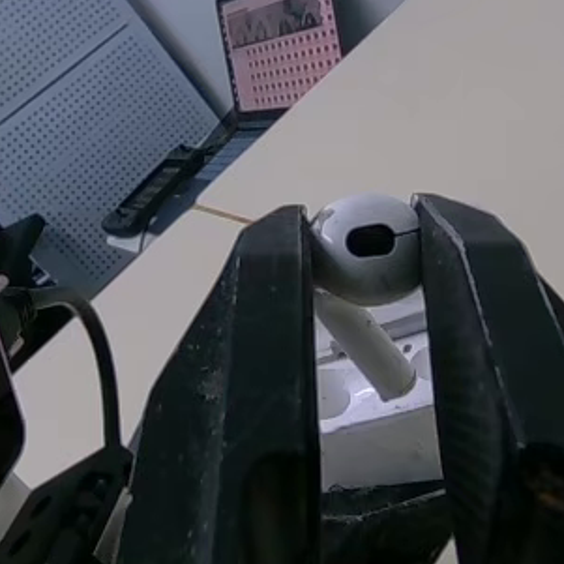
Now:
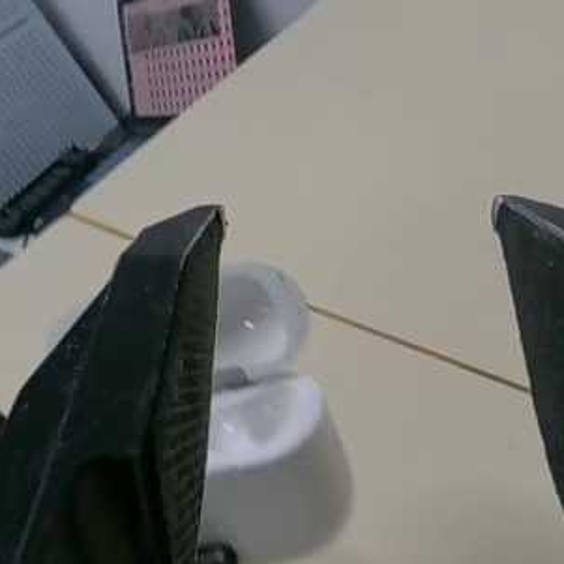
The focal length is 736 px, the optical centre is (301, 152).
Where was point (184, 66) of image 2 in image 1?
[286, 59]
